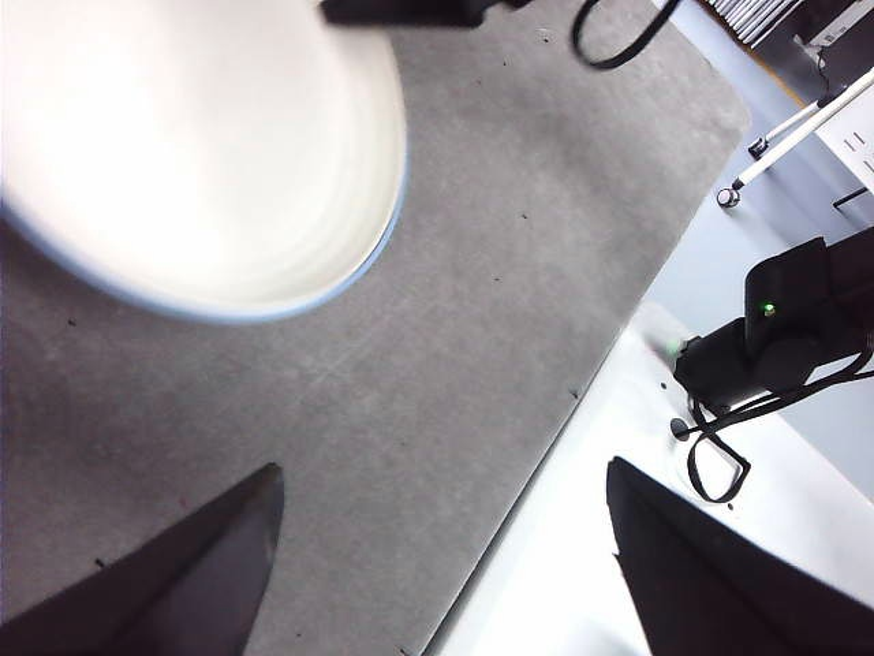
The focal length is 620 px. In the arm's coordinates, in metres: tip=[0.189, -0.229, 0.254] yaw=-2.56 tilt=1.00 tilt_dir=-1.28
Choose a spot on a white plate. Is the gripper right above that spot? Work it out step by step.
White plate: at (205, 151)
Going straight down, the gripper lands at: (252, 632)
Offset right in the image ≈ -0.070 m
Offset up in the image ≈ 0.167 m
Image right, in the arm's axes = (cos(yaw), sin(yaw)) = (cos(-2.56), sin(-2.56)) = (-0.836, -0.549)
Image up, in the arm's axes = (-sin(yaw), cos(yaw)) = (0.549, -0.836)
Move = offset right × image right + offset up × image up = -0.070 × (-0.836, -0.549) + 0.167 × (0.549, -0.836) = (0.150, -0.101) m
Goal = tip + move = (0.189, -0.229) + (0.150, -0.101) = (0.339, -0.330) m
Distance to move = √(0.150² + (-0.101)²) = 0.181 m
Lined up (within 0.02 m)? 0.181 ≥ 0.02, so no
